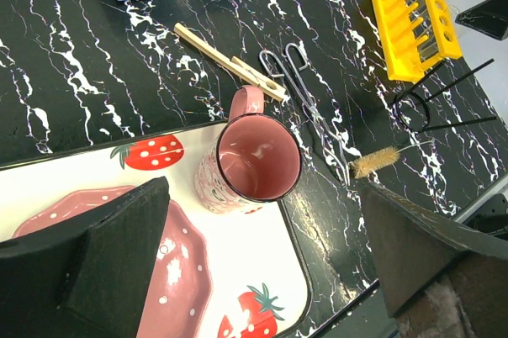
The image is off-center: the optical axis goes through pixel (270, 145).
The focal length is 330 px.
Question: Describe the pink cup's position with the gripper's fingertips as the reference point: three values x, y, z in inches, camera axes x forward, y left, z up.
Answer: 10.4, 1.0, -0.4

